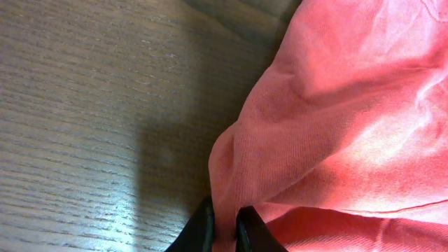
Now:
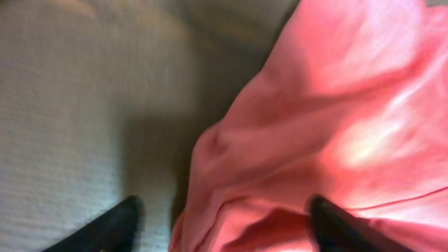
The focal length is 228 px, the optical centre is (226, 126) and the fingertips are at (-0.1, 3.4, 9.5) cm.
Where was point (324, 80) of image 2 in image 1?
[339, 71]
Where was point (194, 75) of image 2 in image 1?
[200, 64]
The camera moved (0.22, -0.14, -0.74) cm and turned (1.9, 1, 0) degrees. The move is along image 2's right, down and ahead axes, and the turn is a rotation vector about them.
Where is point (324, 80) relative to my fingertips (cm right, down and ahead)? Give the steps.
Match in image 1: (339, 71)
Lens distortion: small
Without the rotation = (339, 71) rotated by (-1.9, -1, 0) degrees = (333, 79)
Shift in x = 333 − 324 = 9 px, too small to triangulate
Estimated depth ≈ 14.5 cm
Right of the camera = (x − centre x) × depth / focal length = (324 − 226) × 14.5 / 228 = 6.2 cm
Down from the camera = (y − centre y) × depth / focal length = (80 − 126) × 14.5 / 228 = -2.9 cm
Offset = (right, down, depth) − fingertips = (6.2, -2.9, 14.5) − (-0.1, 3.4, 9.5) = (6.3, -6.3, 5.0) cm
Between the fingers? no
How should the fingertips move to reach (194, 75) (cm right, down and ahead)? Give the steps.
Match in image 1: (200, 64)
Lens distortion: small
Without the rotation = (200, 64) rotated by (-1.9, -1, 0) degrees = (196, 72)
Shift in y = 72 − 75 = -3 px, too small to triangulate
Estimated depth ≈ 13.7 cm
Right of the camera = (x − centre x) × depth / focal length = (194 − 226) × 13.7 / 228 = -1.9 cm
Down from the camera = (y − centre y) × depth / focal length = (75 − 126) × 13.7 / 228 = -3.1 cm
Offset = (right, down, depth) − fingertips = (-1.9, -3.1, 13.7) − (-0.1, 3.4, 9.5) = (-1.8, -6.5, 4.2) cm
Between the fingers? no
